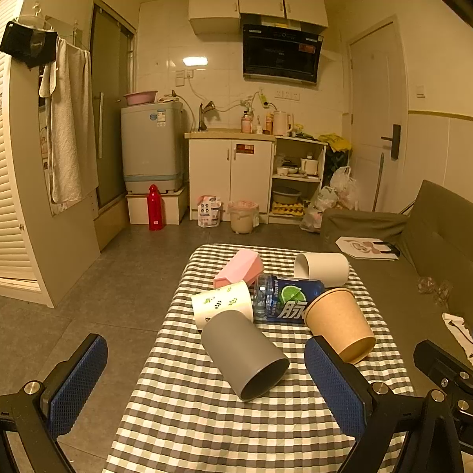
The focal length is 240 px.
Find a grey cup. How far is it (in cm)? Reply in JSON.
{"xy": [245, 356], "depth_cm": 24.3}
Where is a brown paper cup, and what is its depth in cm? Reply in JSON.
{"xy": [334, 317], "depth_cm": 28.0}
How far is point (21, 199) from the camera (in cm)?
82.7
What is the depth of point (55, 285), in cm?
114.6
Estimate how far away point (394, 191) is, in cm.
123.1
